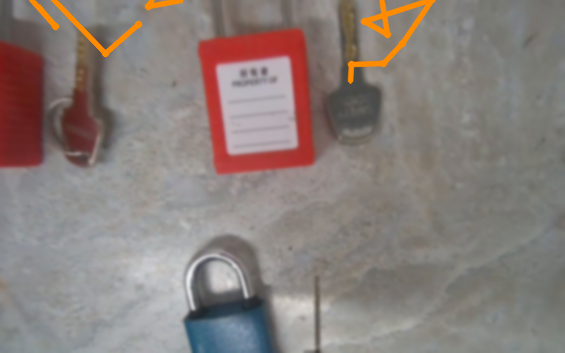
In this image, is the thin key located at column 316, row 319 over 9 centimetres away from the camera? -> yes
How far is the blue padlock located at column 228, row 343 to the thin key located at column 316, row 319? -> Somewhere around 4.2 centimetres.
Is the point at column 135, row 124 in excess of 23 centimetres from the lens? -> no
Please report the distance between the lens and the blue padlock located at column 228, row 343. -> About 13.1 centimetres.
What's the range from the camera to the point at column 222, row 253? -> About 13.6 centimetres.
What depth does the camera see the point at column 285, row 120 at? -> About 11.5 centimetres.
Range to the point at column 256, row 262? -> It's roughly 14.1 centimetres from the lens.
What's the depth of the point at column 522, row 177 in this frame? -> I'd say 12.3 centimetres.
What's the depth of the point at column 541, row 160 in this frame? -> 12.2 centimetres, roughly.
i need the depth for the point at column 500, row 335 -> Estimated at 12.8 centimetres.
